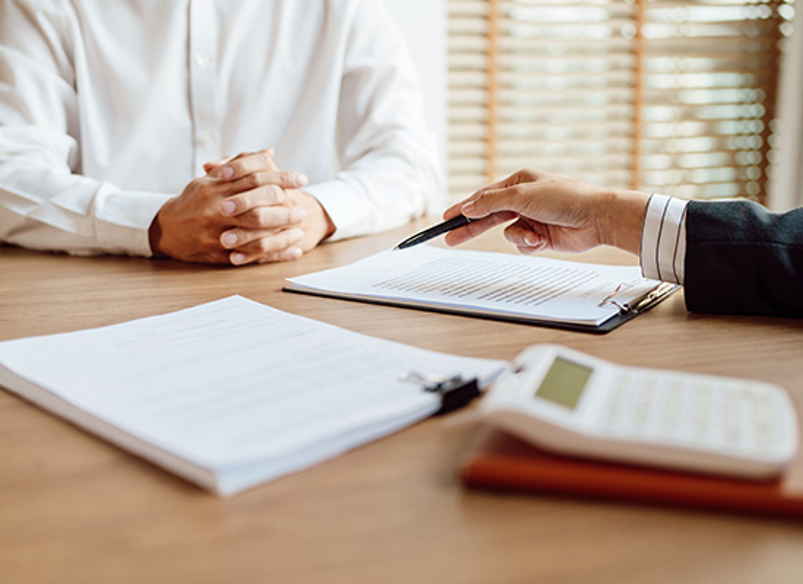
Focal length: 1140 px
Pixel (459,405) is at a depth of 70.8 cm.
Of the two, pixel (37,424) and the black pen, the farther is the black pen.
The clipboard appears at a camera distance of 87.3 cm.
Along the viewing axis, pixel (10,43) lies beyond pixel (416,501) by 60.9 cm.
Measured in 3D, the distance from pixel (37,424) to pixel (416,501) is 24.8 cm.
